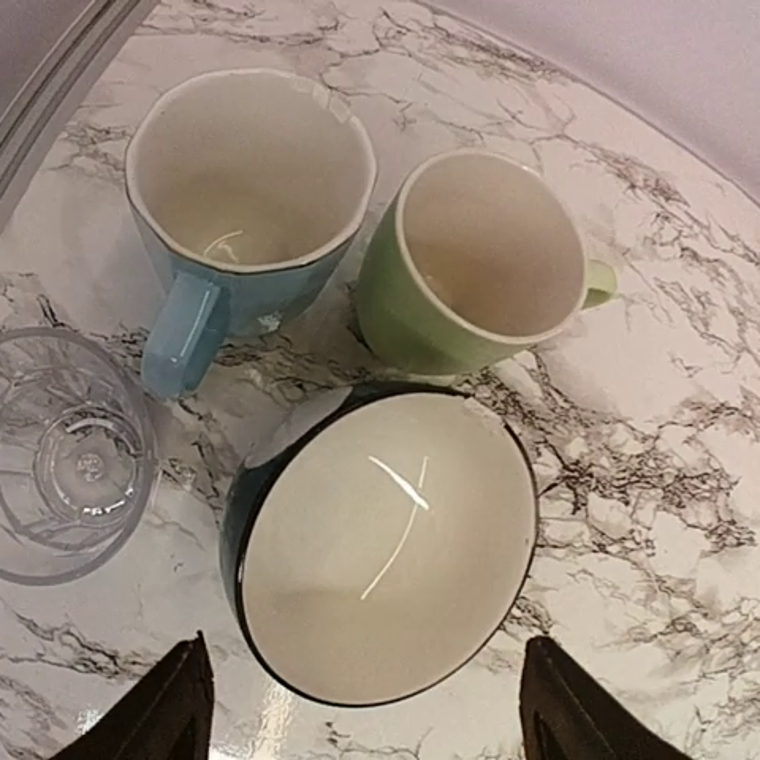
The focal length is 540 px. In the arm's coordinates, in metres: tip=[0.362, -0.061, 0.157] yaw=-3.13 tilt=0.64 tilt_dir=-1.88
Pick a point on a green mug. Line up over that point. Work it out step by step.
Green mug: at (478, 269)
Where the gripper would land: (290, 559)
Offset right in the picture ≈ 0.088 m
Offset up in the picture ≈ 0.137 m
Picture right, in the arm's axes = (cos(yaw), sin(yaw)) = (cos(-3.13), sin(-3.13)) = (-1.000, -0.012)
Picture up, in the arm's axes = (-sin(yaw), cos(yaw)) = (0.012, -1.000)
Move = offset right × picture right + offset up × picture up = 0.088 × (-1.000, -0.012) + 0.137 × (0.012, -1.000) = (-0.086, -0.138) m
Target = tip + move = (0.362, -0.061) + (-0.086, -0.138) = (0.276, -0.199) m
Distance to move = √((-0.086)² + (-0.138)²) = 0.163 m
Lined up before the move (within 0.02 m)? 0.163 ≥ 0.02, so no
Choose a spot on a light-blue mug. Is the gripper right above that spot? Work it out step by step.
Light-blue mug: at (252, 167)
Where the gripper would land: (290, 559)
Offset right in the picture ≈ -0.024 m
Offset up in the picture ≈ 0.165 m
Picture right, in the arm's axes = (cos(yaw), sin(yaw)) = (cos(-3.13), sin(-3.13)) = (-1.000, -0.012)
Picture up, in the arm's axes = (-sin(yaw), cos(yaw)) = (0.012, -1.000)
Move = offset right × picture right + offset up × picture up = -0.024 × (-1.000, -0.012) + 0.165 × (0.012, -1.000) = (0.026, -0.165) m
Target = tip + move = (0.362, -0.061) + (0.026, -0.165) = (0.388, -0.226) m
Distance to move = √(0.026² + (-0.165)²) = 0.167 m
Lined up (within 0.02 m)? 0.167 ≥ 0.02, so no
